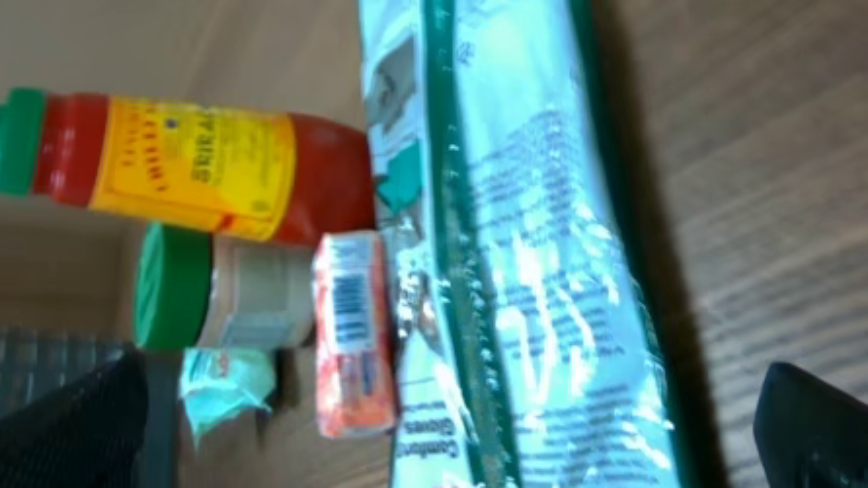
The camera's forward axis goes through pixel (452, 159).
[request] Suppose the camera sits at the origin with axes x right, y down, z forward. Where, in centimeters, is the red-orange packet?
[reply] [-3.4, 8.3, 22.4]
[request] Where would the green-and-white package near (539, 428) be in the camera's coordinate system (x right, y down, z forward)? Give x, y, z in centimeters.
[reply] [2.4, 7.4, 17.5]
